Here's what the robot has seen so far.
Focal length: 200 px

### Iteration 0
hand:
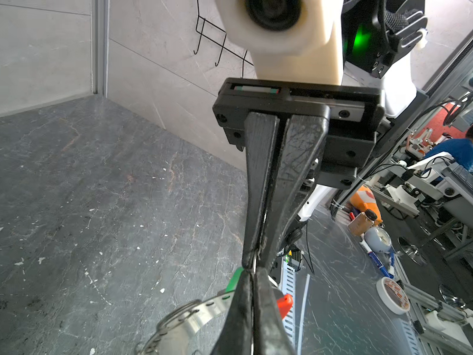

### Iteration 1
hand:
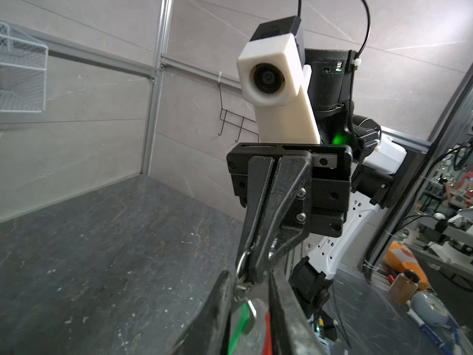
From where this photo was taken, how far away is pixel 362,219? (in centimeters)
41.5 cm
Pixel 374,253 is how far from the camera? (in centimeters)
69.4 cm
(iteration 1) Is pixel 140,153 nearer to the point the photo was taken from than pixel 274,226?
no
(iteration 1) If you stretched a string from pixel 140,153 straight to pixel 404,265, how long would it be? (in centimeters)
115.0 cm
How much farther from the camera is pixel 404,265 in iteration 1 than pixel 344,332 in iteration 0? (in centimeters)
24.0 cm
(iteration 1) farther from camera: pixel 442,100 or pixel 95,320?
pixel 442,100
